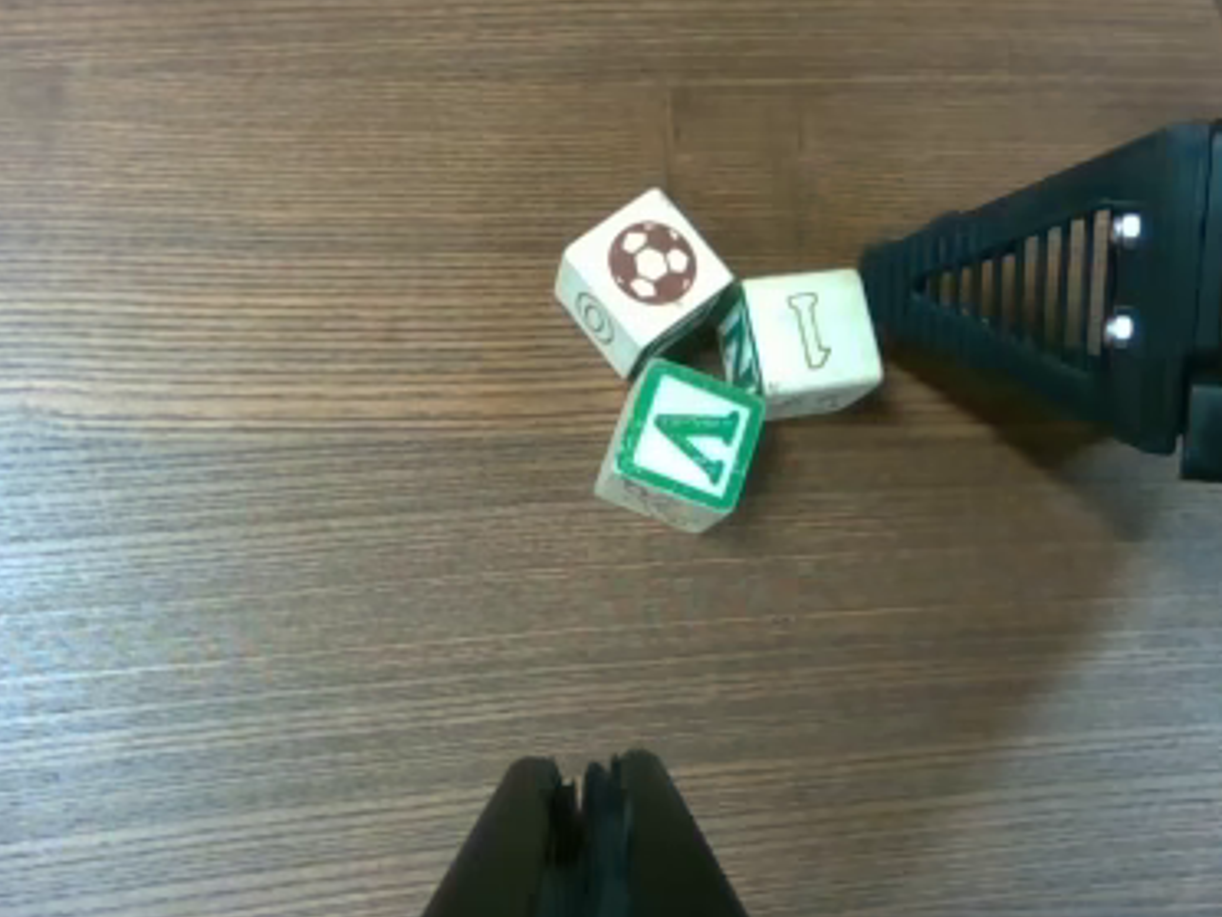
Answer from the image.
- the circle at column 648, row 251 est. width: 21 mm
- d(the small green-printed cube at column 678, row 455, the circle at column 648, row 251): 50 mm
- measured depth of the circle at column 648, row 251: 255 mm
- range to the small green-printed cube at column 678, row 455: 244 mm
